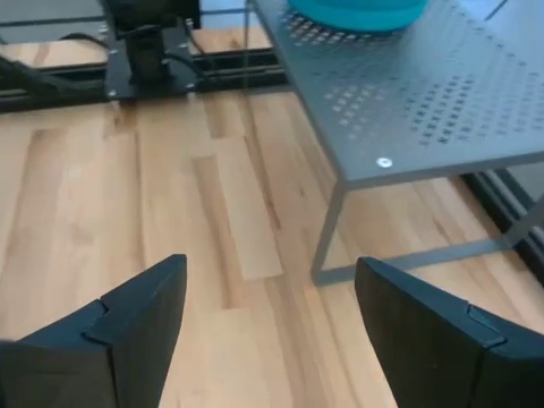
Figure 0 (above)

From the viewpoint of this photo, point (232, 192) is 42.3 cm away.
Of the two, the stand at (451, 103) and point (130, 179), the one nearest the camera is the stand at (451, 103).
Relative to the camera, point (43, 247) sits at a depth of 35.7 cm.
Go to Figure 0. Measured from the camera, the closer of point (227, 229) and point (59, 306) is point (59, 306).
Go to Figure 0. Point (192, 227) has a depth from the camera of 39.0 cm.
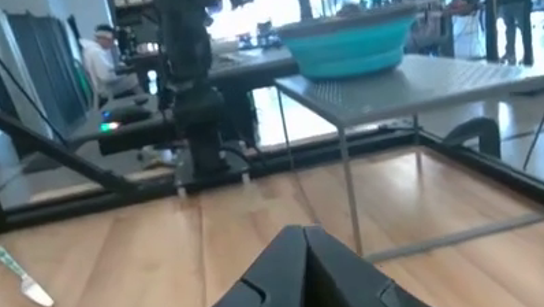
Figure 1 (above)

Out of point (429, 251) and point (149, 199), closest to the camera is point (429, 251).
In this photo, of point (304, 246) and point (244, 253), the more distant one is point (244, 253).
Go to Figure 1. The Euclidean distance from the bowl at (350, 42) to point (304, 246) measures 48.3 cm.
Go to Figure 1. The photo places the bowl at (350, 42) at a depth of 54.0 cm.
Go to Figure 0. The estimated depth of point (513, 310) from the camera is 36.9 cm.
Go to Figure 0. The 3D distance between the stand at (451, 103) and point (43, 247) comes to 39.9 cm.
